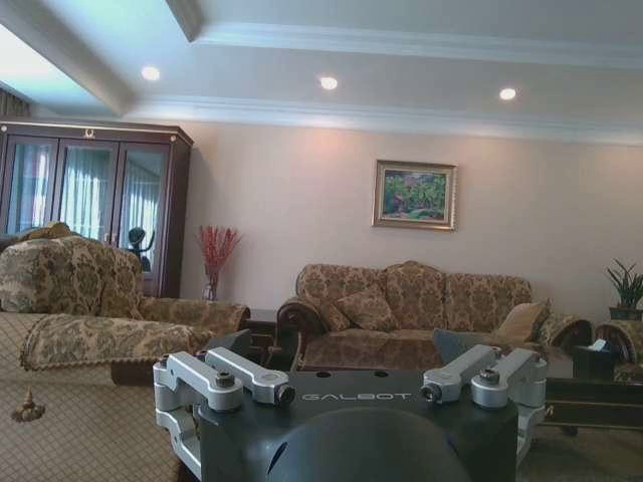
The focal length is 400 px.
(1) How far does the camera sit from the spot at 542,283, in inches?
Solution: Estimated at 149.7 inches.
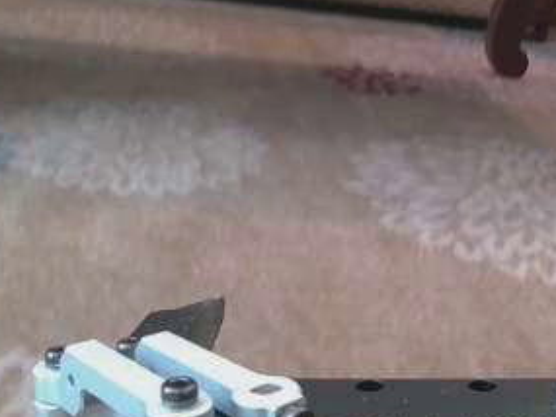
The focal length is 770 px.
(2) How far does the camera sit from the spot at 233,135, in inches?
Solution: Estimated at 41.8 inches.
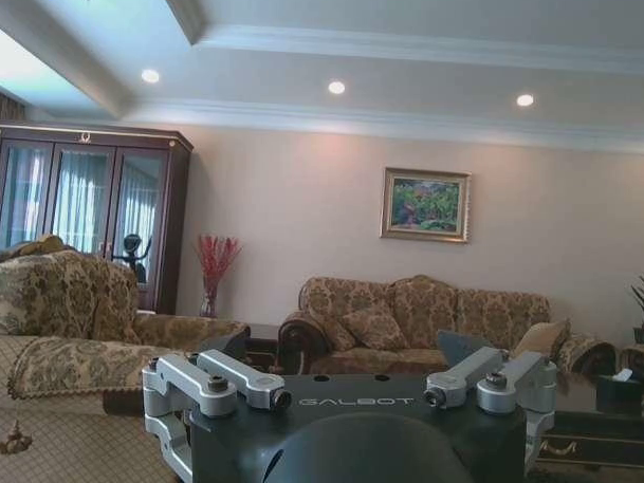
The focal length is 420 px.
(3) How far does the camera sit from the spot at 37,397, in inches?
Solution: Estimated at 50.7 inches.
